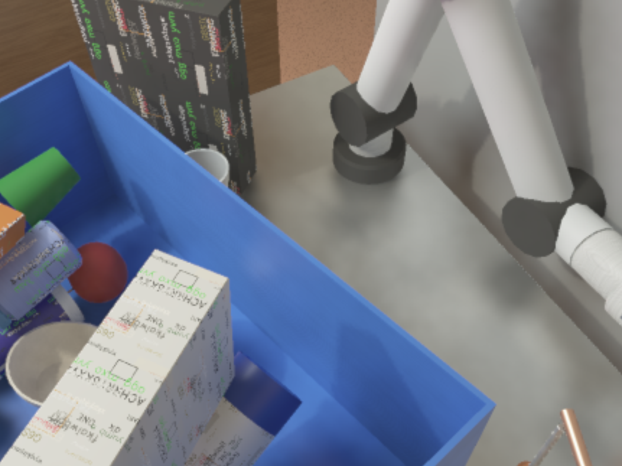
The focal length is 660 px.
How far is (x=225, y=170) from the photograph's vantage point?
0.857 meters

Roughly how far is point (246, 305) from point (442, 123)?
0.460 metres

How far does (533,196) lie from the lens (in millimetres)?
776

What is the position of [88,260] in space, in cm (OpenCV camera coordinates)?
(-26.2, 3.2, 76.2)

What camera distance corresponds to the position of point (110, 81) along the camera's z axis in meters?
0.864

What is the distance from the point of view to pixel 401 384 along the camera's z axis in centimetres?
58.1

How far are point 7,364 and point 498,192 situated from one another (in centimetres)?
69.2

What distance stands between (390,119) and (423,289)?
0.728 ft

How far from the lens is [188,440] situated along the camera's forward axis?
0.514m

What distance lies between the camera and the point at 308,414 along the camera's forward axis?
0.717 meters

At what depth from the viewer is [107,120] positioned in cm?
77.5

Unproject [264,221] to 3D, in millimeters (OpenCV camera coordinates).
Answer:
(-43, -10, 610)

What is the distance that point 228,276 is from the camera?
0.764 metres
